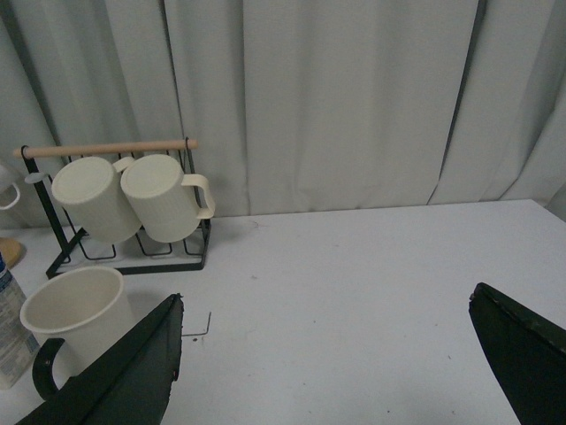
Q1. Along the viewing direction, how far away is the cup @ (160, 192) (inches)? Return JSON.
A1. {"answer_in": 16.5}

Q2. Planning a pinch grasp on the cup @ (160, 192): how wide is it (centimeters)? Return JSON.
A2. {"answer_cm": 8.7}

